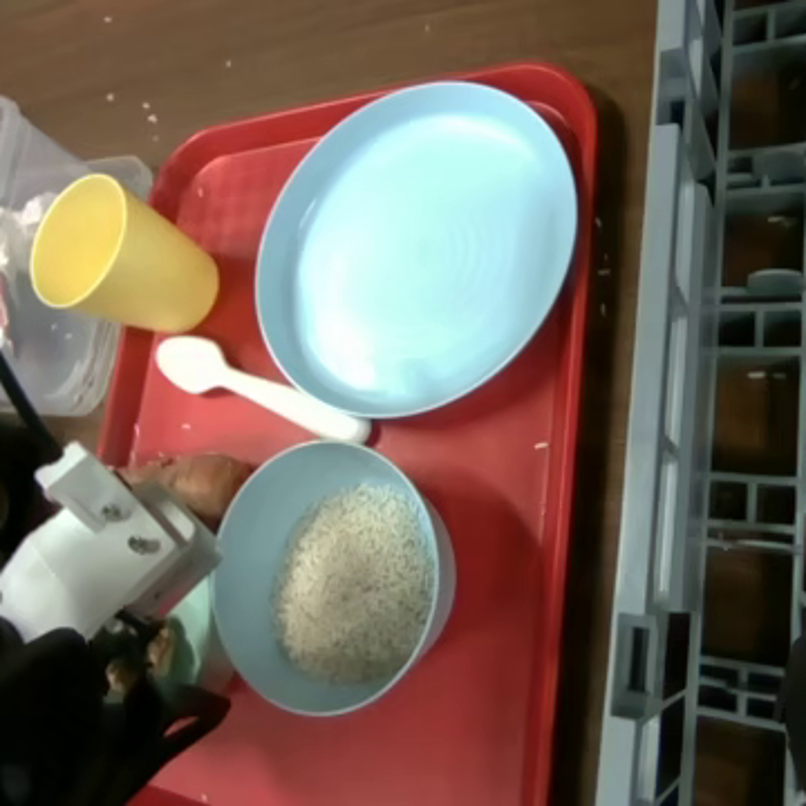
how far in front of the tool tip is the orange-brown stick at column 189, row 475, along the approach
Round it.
26 centimeters
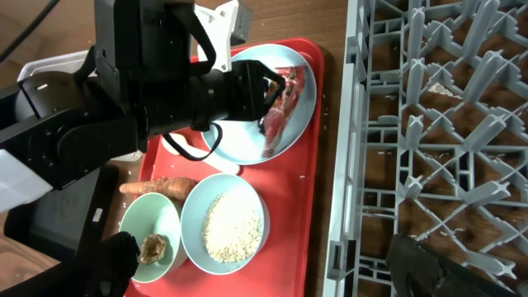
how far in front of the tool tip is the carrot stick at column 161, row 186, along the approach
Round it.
27 centimeters
